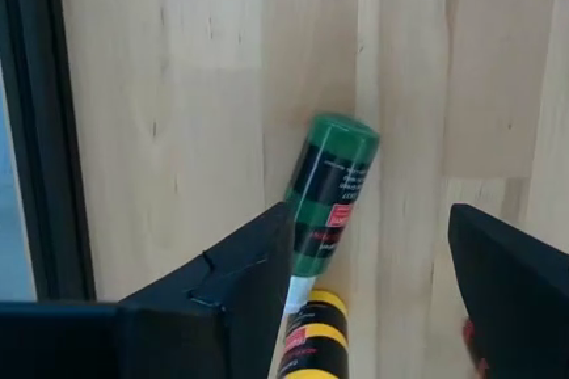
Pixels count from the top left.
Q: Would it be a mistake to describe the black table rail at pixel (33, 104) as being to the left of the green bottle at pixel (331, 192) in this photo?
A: no
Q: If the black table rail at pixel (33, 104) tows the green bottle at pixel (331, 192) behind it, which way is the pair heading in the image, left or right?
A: left
